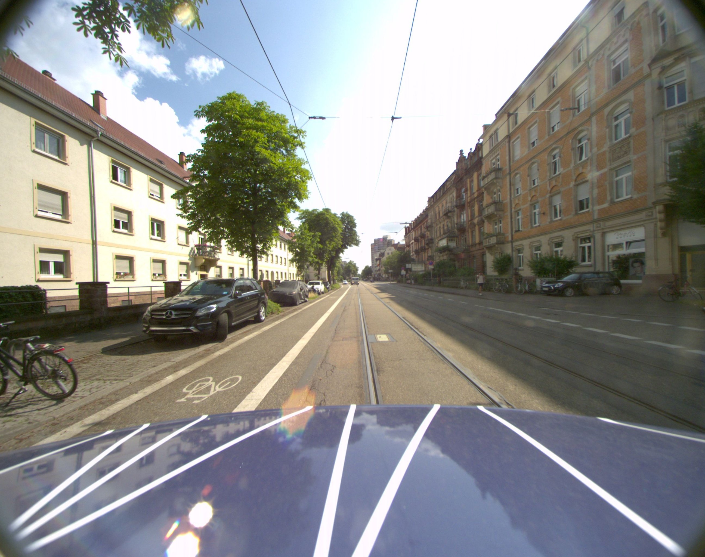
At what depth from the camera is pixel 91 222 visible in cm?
1387

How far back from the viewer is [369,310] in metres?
12.4

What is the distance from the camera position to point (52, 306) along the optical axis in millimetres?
7275

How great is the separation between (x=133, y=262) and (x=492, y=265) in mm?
32648

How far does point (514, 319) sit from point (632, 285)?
13582mm

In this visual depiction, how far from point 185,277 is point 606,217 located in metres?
32.6

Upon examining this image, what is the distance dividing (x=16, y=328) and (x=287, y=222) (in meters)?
10.4

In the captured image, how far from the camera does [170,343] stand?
7.17 meters

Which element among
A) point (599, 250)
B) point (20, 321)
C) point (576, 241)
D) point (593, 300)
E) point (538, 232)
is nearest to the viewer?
point (20, 321)

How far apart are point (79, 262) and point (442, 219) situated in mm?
49341

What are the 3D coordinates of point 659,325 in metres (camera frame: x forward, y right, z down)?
(7.43, 9.18, 1.32)

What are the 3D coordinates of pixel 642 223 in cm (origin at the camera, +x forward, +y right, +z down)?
(1471, 1718, -340)

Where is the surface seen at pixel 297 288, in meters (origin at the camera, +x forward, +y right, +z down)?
(16.88, -3.86, 0.53)

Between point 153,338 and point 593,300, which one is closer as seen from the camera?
point 153,338

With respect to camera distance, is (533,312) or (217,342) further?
(533,312)

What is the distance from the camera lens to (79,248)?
13.2m

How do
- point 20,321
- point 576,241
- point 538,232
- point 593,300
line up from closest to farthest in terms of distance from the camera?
point 20,321 < point 593,300 < point 576,241 < point 538,232

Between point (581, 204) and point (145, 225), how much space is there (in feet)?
106

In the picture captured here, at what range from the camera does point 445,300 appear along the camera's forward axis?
1642cm

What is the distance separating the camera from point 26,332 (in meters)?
6.56

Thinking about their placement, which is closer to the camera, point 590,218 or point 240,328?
point 240,328

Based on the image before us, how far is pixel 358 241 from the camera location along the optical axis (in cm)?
4730

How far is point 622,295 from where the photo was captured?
14.3 meters
